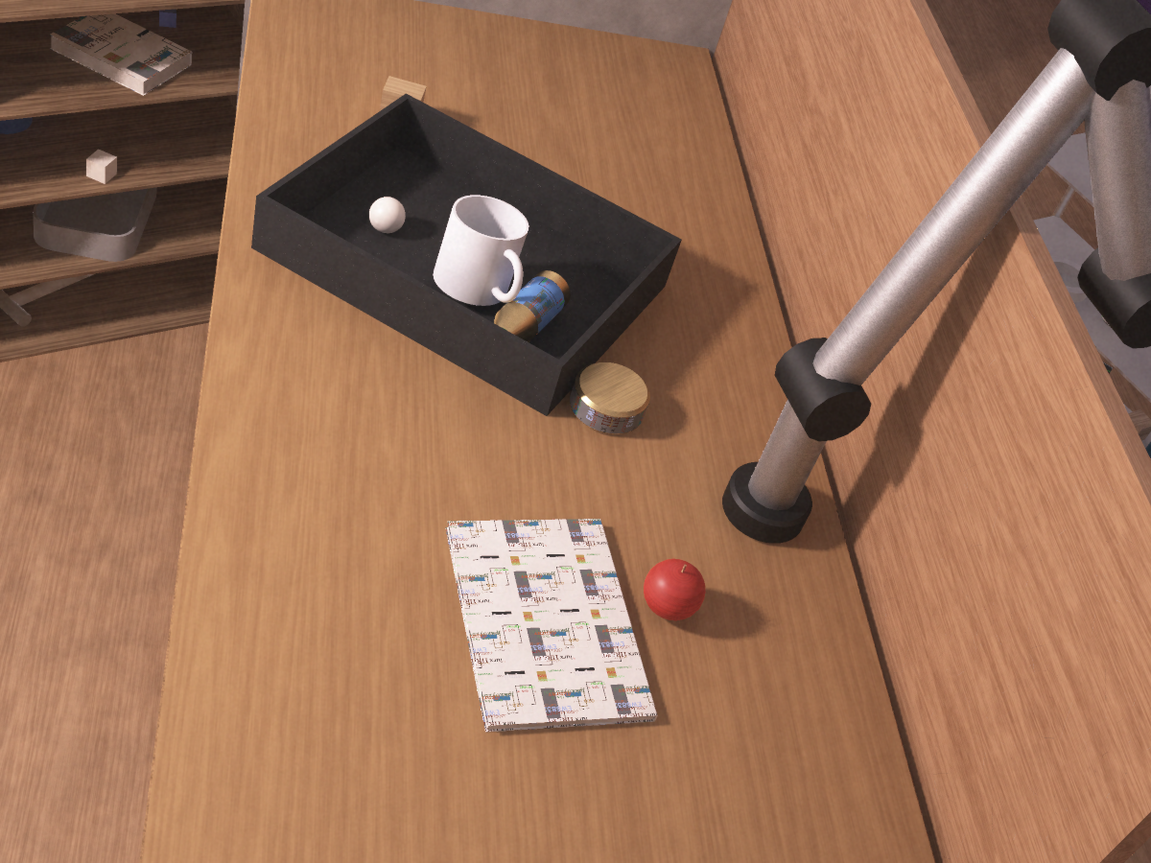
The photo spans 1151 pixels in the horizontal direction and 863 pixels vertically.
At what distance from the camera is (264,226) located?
1.630 m

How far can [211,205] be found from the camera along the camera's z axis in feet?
9.180

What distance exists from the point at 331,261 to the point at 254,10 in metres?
0.588

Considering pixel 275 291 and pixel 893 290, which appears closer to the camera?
pixel 893 290

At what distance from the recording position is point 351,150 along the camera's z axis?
1743 millimetres

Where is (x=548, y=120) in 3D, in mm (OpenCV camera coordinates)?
(-37, -427, 1986)

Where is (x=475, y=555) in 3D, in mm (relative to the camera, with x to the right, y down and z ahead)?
(-97, 121, 1407)

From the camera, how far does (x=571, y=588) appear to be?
140.6 cm

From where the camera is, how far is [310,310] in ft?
5.285

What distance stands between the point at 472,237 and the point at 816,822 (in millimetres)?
719

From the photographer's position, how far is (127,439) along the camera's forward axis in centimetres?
258.2

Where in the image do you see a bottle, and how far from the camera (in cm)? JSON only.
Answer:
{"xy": [534, 305], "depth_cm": 162.6}

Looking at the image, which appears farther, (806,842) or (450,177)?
(450,177)

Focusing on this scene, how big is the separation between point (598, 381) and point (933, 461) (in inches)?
14.97

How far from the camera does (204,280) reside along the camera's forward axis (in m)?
2.906

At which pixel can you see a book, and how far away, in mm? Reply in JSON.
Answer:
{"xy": [547, 625], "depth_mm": 1368}

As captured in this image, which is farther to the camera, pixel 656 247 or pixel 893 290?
pixel 656 247

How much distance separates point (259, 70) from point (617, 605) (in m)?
0.938

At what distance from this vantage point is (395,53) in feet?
6.609
